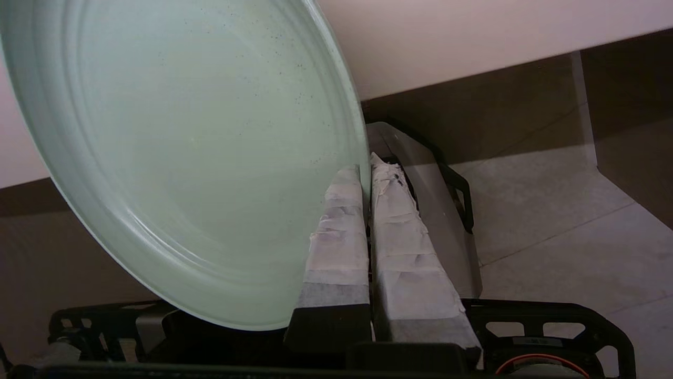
### Is point 567,113 nearer than 200 cm to the camera or not?
[A] Yes [B] No
A

### Is point 467,159 nearer than 220 cm to the camera or not?
[A] Yes [B] No
A

### Is point 533,277 nearer than 50 cm to the camera or not?
[A] Yes [B] No
B

### Is point 462,42 nearer than 40 cm to the camera or not?
[A] Yes [B] No
A

### Is point 601,331 nearer than 10 cm to the camera or not?
[A] Yes [B] No
B

